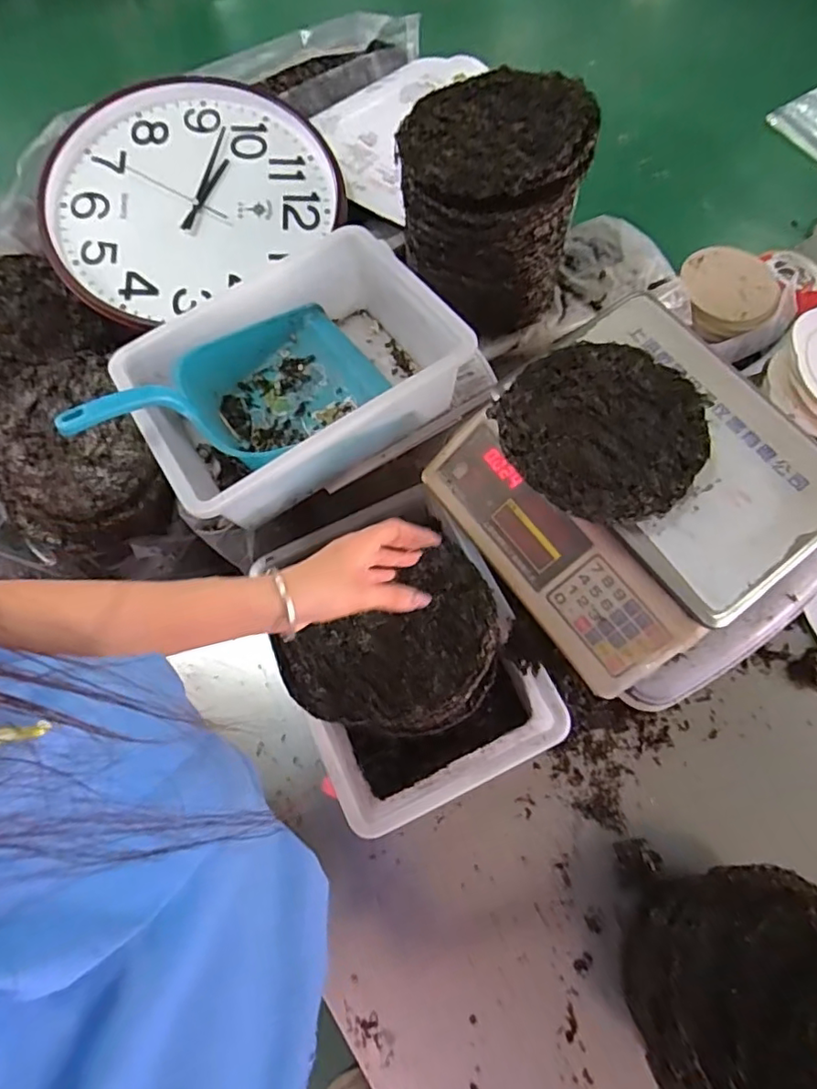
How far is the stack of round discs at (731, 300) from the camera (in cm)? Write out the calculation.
Edge pixels: (683, 289), (782, 289)
Actual span ~ 14.7 cm
Apparent span = 782 - 683 = 99 px
Focal length ~ 580 px
Distance = focal length * actual span / apparent span = 580 * 14.7 / 99 = 86.1 cm
